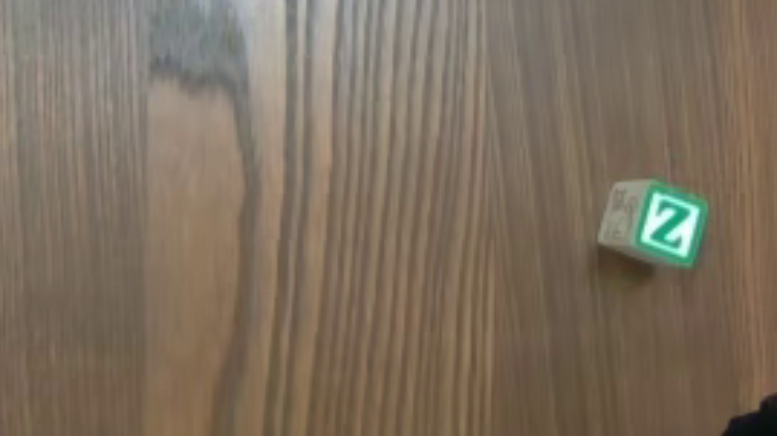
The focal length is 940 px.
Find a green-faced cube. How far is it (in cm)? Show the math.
Pixel: (654, 223)
Opposite edges: (607, 206), (700, 237)
Size in the image = sqrt((700 - 607)**2 + (237 - 206)**2) = 98 px
Real size ~ 4.0 cm
Depth = focal length * real size / size in the image = 940 * 4.0 / 98 = 38.4 cm
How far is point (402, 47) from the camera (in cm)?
42.0
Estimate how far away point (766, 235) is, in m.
0.441
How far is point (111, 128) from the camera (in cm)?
39.3
